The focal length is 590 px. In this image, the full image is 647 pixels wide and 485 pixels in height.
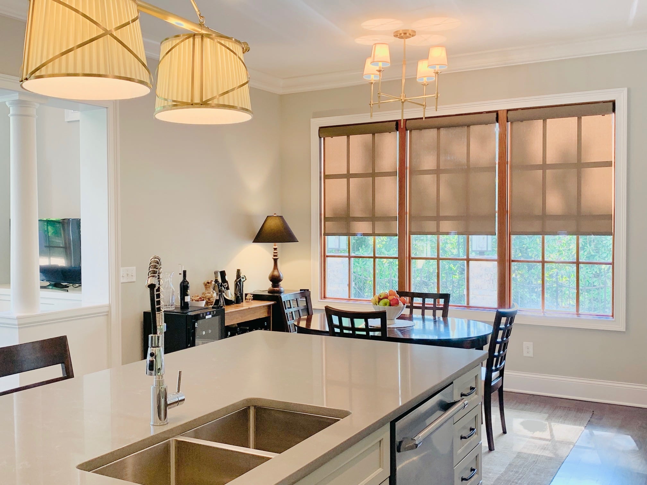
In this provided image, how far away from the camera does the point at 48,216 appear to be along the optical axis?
5.26 metres

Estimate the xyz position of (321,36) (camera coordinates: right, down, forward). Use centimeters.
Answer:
(-1, -157, 450)

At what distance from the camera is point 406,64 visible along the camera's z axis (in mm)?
5277

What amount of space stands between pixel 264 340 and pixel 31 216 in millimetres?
2194

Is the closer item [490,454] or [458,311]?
[490,454]

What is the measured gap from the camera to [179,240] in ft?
16.0

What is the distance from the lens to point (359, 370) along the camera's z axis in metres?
2.07

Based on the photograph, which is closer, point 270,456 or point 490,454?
point 270,456

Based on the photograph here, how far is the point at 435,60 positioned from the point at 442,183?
1.62 m

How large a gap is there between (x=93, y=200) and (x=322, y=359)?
108 inches

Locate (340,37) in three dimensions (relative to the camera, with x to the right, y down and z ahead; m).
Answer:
(0.13, -1.57, 4.54)

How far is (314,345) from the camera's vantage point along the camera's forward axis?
2.52 meters

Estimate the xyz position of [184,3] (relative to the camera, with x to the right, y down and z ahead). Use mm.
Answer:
(-901, -1544, 3828)

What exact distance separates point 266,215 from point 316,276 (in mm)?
793

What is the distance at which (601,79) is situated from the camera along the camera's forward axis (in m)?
4.67

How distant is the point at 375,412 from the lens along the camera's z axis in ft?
5.30

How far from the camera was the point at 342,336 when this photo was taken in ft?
12.1

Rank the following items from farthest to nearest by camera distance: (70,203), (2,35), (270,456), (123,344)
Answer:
(70,203) → (123,344) → (2,35) → (270,456)

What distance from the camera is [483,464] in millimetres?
3494

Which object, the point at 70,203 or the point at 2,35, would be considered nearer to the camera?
the point at 2,35

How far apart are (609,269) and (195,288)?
340 centimetres

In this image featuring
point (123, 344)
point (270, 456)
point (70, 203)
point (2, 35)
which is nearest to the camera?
point (270, 456)

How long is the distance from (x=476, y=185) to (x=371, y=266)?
1.27 m
